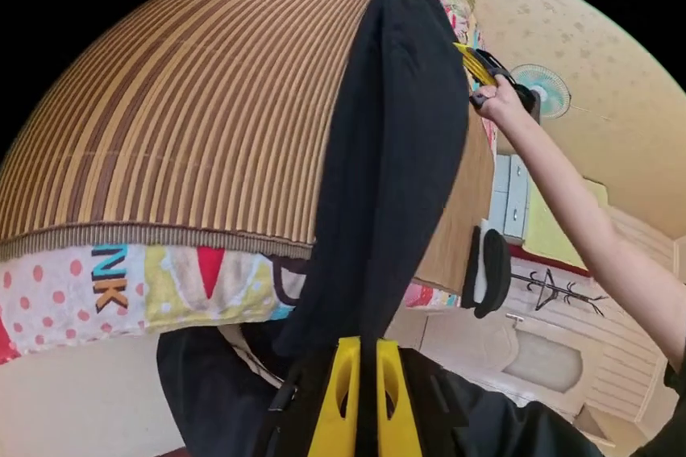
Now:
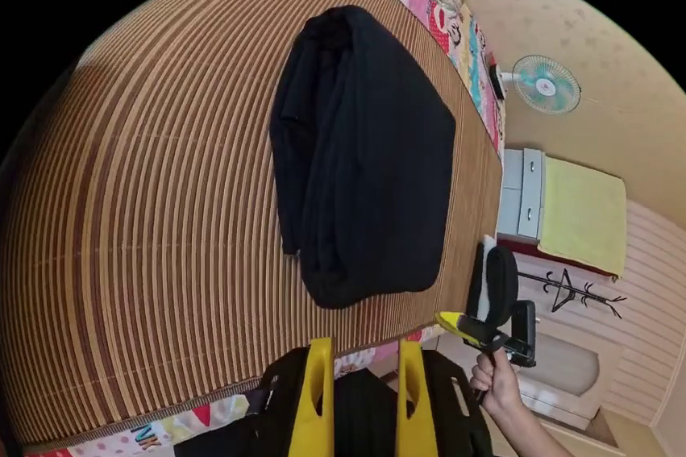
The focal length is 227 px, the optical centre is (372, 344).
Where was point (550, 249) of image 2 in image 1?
[535, 249]
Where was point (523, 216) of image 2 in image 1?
[509, 216]
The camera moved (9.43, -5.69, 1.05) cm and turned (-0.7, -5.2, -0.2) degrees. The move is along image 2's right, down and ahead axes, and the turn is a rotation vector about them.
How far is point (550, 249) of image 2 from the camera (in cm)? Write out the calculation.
Match in image 1: (535, 249)
Lens distortion: too large to triangulate
Depth ~ 144.6 cm
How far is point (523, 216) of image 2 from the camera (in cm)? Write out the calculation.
Match in image 1: (509, 216)
Lens distortion: too large to triangulate
Depth ~ 145.0 cm
